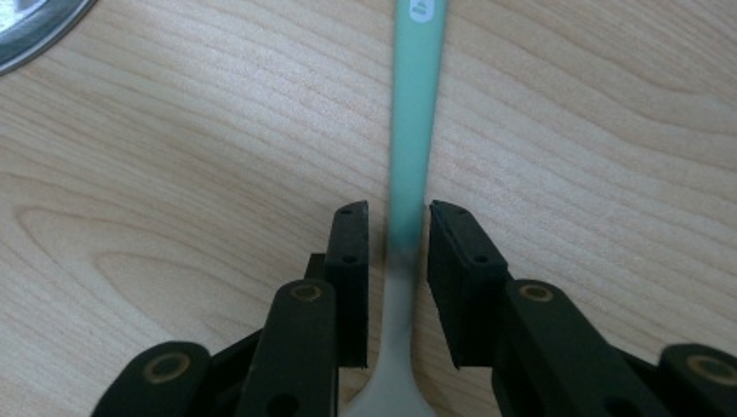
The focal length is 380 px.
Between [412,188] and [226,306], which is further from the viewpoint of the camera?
[226,306]

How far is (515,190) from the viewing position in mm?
115

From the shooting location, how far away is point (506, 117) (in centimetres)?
11.5

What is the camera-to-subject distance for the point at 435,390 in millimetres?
118

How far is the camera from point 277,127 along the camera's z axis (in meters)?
0.116

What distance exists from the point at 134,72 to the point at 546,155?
13.0cm

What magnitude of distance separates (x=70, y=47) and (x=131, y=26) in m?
0.020

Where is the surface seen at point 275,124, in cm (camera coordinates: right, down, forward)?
(-2.8, -2.6, 11.6)

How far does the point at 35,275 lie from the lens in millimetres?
119

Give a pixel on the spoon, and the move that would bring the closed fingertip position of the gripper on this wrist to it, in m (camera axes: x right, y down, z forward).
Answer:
(414, 131), offset (0.003, -0.026, -0.019)

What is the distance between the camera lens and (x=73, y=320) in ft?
0.390

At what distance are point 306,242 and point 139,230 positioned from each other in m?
0.053

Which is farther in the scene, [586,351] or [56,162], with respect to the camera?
[56,162]

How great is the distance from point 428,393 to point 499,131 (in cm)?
8.4

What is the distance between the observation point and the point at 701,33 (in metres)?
0.113

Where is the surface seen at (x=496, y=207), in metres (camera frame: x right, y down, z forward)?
(0.039, 0.000, 0.116)

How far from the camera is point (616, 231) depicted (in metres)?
0.115
